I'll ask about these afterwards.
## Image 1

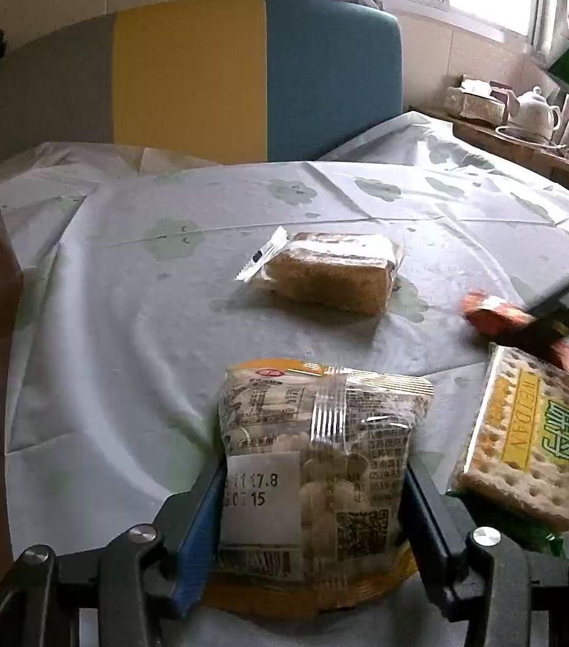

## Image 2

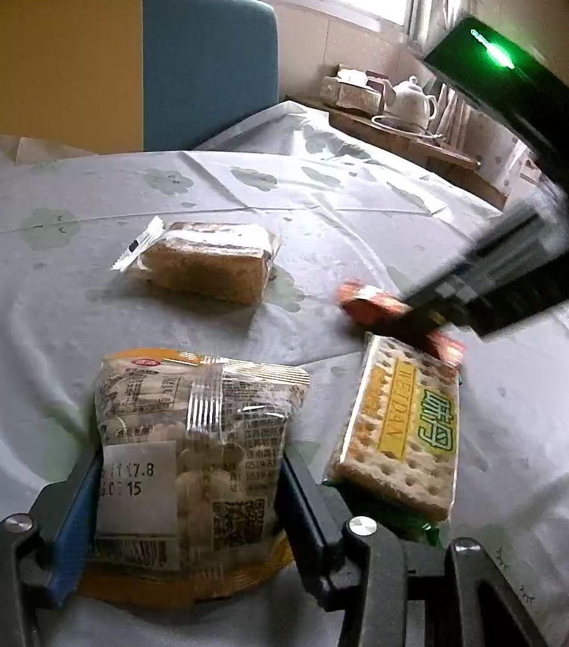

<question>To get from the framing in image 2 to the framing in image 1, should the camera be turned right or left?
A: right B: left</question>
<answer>B</answer>
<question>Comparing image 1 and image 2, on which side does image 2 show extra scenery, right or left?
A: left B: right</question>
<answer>B</answer>
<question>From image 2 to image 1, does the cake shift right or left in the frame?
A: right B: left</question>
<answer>A</answer>
